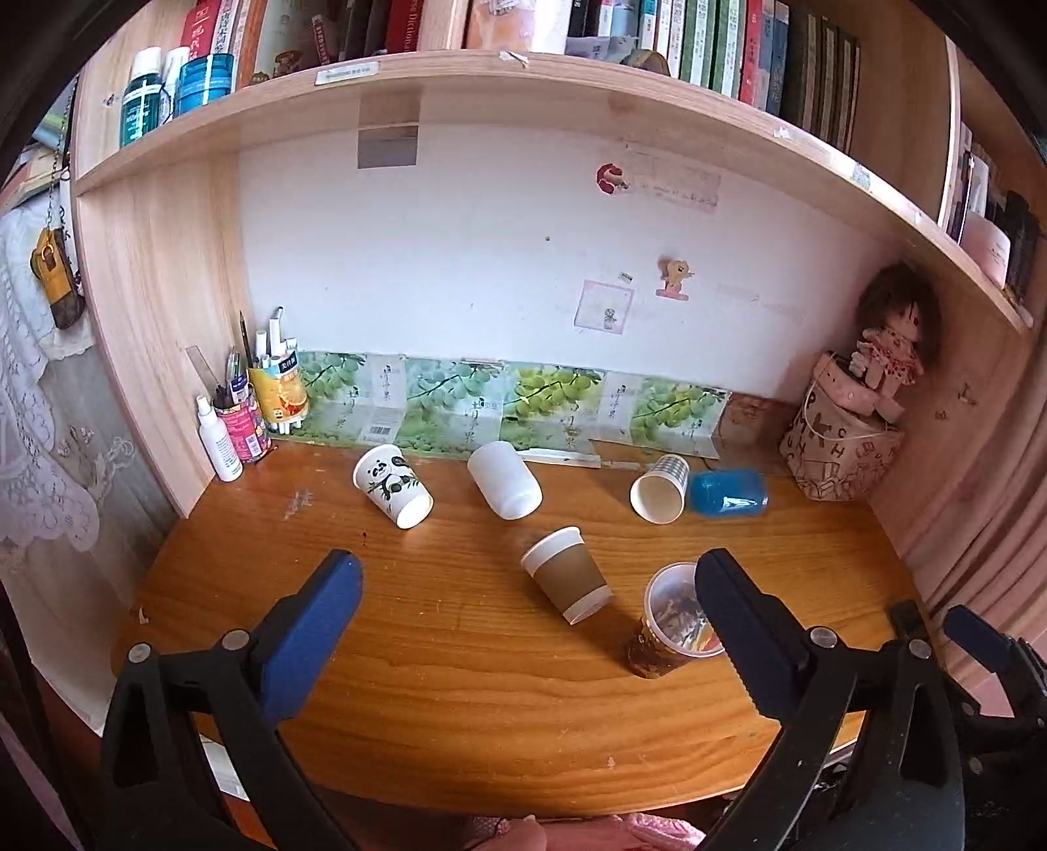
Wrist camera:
For a person standing where the camera is and facing the same way, which hand, left or right, is farther from the spray bottle at pixel (218, 442)?
a. left
b. right
Answer: b
If the arm slides the brown paper cup at pixel (567, 584) to the right in the image, does that move it toward or away from the spray bottle at pixel (218, 442)?
a. away from
b. toward
Answer: a
If every pixel's x is replaced by image width minus x, does the panda-print cup at pixel (392, 486) then sit to the right or left of the blue cup at pixel (727, 493)?
a. left
b. right
Answer: b
Which way, left or right in the camera view, would the blue cup at pixel (727, 493) need to slide to close the horizontal gap with the white plastic cup at pixel (504, 479)?
a. left
b. right
Answer: a
